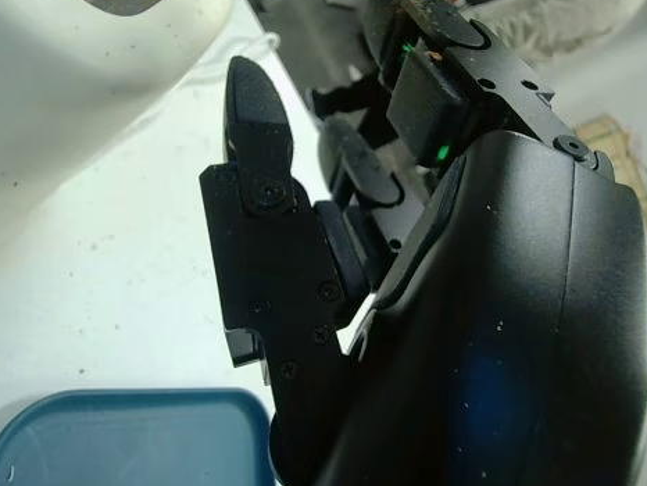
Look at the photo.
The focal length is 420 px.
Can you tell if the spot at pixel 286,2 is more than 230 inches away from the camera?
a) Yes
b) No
b
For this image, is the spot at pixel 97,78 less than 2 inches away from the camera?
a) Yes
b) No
b
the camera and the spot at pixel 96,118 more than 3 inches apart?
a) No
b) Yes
b
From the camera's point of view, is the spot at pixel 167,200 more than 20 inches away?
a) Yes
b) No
b
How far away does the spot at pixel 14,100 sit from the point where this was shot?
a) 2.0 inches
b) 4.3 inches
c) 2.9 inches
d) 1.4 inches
b
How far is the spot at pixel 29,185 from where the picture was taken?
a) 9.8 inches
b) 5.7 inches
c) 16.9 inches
b
